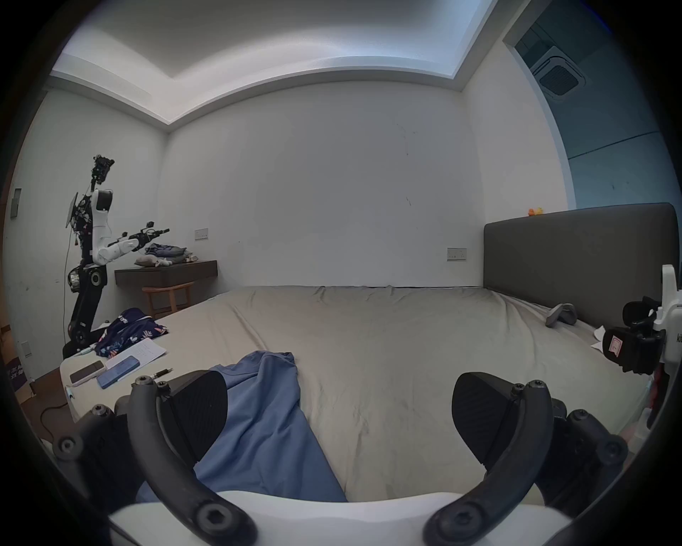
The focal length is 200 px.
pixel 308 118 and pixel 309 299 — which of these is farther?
pixel 308 118

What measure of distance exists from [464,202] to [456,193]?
0.308 feet

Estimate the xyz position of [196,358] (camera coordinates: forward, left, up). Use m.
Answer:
(0.459, 0.424, -0.247)

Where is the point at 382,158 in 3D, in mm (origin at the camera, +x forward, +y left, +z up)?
(1351, -309, 870)

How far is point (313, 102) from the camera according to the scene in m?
1.317

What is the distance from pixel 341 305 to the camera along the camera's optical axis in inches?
40.30

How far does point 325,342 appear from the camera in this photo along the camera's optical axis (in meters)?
0.623

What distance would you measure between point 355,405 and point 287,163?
1614mm

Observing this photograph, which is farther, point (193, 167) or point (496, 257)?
point (193, 167)

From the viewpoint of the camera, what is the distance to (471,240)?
1.364 m

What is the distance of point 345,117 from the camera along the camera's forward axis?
52.03 inches

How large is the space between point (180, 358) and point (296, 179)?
138.7 cm

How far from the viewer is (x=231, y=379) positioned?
0.372 m

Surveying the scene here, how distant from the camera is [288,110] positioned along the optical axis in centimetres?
134.0

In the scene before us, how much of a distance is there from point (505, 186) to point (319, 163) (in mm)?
1387

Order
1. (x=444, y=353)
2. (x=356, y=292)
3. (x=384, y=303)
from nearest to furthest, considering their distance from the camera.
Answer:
(x=444, y=353) → (x=384, y=303) → (x=356, y=292)

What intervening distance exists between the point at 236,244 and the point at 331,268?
822mm

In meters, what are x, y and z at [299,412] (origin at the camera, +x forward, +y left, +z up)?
(0.301, 0.075, -0.245)

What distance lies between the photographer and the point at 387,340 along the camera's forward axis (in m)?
0.627

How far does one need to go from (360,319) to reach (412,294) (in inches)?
20.65

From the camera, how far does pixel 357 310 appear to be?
0.952 metres

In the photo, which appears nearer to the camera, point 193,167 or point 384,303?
point 384,303

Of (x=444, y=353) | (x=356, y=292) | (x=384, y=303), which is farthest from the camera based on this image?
(x=356, y=292)
